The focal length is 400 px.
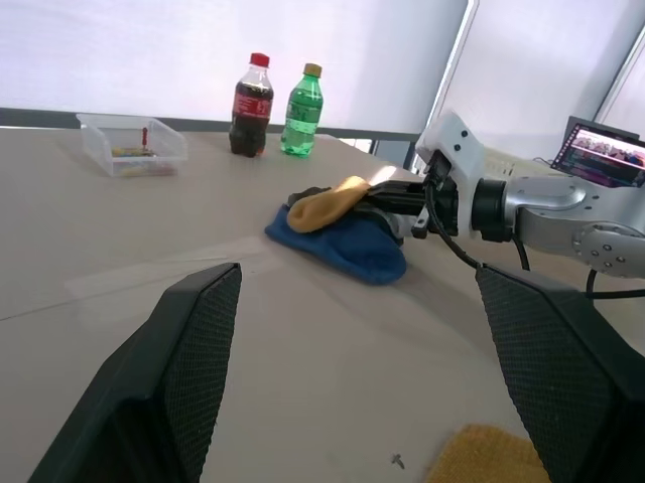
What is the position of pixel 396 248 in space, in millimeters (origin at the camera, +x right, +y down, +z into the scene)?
(74, 4, 396)

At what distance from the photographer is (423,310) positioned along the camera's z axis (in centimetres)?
35.9

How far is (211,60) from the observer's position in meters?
0.849

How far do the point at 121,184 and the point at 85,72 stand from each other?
38.8cm

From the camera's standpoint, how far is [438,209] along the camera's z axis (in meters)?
0.363

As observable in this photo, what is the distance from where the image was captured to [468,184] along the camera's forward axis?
1.074 ft

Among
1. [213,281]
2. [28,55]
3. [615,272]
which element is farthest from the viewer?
[28,55]

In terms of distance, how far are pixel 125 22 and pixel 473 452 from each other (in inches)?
32.69

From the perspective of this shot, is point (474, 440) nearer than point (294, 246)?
Yes

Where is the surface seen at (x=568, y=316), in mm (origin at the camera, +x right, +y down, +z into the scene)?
(44, 13, 70)

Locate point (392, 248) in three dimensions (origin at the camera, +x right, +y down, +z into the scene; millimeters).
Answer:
(70, 4, 395)

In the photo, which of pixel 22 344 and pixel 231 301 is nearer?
pixel 231 301

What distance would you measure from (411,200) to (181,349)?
35.3 cm

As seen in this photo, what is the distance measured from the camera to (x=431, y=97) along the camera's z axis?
148.3cm

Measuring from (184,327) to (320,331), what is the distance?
23.8 cm

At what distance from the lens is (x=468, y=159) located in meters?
0.323

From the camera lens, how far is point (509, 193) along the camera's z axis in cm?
33.0

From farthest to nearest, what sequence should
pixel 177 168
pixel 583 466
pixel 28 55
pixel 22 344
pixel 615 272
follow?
pixel 28 55, pixel 177 168, pixel 615 272, pixel 22 344, pixel 583 466

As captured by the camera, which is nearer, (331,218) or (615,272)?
(615,272)

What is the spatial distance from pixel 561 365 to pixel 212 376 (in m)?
0.066

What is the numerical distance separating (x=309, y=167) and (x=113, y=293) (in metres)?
0.466

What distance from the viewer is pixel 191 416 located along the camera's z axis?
69 mm

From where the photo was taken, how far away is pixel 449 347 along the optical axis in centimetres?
31.6
